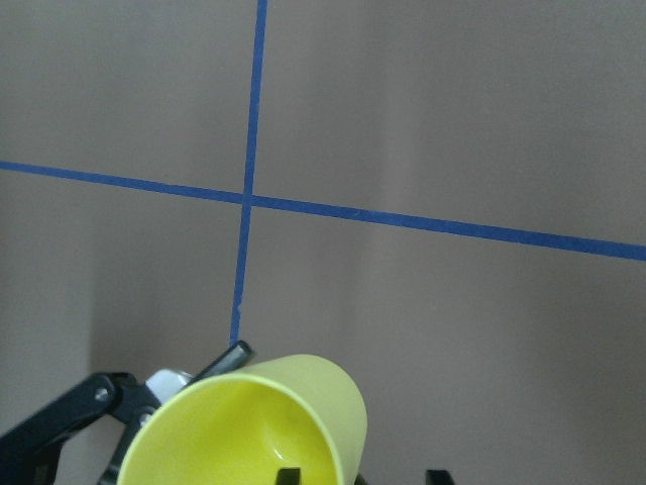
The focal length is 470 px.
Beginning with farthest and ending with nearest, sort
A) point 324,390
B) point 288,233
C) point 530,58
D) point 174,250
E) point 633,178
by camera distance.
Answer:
1. point 174,250
2. point 288,233
3. point 530,58
4. point 633,178
5. point 324,390

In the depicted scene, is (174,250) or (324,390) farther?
(174,250)

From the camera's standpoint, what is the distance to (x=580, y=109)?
321 millimetres

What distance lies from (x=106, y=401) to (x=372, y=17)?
349 mm

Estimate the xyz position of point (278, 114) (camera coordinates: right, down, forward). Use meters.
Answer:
(-0.040, -0.113, 0.418)

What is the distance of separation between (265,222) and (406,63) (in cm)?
18.2

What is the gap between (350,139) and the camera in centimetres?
39.1

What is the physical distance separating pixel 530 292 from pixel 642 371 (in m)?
0.087

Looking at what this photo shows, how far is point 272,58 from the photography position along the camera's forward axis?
417 millimetres

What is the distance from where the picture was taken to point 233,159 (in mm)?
440

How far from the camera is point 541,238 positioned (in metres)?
0.337

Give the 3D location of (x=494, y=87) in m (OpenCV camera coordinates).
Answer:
(0.126, -0.113, 0.343)

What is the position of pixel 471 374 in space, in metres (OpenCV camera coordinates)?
(0.116, 0.104, 0.363)

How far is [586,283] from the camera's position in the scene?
32.7 centimetres

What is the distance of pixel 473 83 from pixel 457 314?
177 mm

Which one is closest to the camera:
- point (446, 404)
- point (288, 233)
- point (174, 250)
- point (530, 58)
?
point (530, 58)

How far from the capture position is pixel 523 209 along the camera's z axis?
340 mm

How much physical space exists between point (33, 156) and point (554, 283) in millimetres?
573

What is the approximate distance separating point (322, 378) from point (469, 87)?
0.849ft

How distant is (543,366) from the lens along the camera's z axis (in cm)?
34.1

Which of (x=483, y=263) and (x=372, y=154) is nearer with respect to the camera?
(x=483, y=263)

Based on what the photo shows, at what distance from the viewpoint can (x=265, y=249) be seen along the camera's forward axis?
0.431 meters
